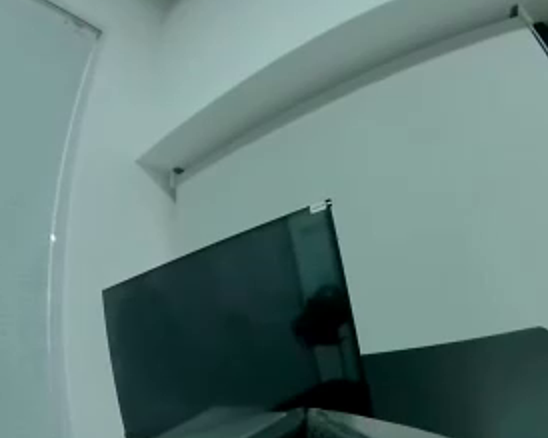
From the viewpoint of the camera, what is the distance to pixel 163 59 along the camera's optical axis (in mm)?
1302

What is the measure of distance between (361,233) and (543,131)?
475 mm

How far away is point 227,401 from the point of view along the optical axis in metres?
0.401

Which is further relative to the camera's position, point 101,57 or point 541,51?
point 101,57

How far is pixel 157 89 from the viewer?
1230mm

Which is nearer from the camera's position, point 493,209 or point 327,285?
point 327,285

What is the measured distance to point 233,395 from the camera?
1.299ft

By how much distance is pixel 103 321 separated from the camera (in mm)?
843

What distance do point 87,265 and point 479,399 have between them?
40.88 inches

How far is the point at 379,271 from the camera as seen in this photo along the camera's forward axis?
643mm

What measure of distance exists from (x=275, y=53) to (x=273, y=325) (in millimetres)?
756

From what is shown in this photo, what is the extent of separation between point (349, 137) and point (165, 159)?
28.52 inches

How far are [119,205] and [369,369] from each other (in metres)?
0.974

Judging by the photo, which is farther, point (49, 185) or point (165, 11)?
point (165, 11)

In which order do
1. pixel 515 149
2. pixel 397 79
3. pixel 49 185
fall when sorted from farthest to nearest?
pixel 49 185 → pixel 397 79 → pixel 515 149

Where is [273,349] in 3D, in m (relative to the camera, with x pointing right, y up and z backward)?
(-0.004, -0.168, -0.368)

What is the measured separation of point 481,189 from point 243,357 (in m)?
0.572

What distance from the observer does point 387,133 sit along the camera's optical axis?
724mm

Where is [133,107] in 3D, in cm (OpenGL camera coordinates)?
(-58.7, 47.4, -121.6)

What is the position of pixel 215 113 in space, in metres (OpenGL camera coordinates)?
(-0.193, 0.346, -0.981)

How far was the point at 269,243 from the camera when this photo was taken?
1.312 feet

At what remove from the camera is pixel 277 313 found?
0.373 m

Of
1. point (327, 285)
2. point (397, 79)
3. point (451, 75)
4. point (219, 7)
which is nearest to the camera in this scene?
point (327, 285)
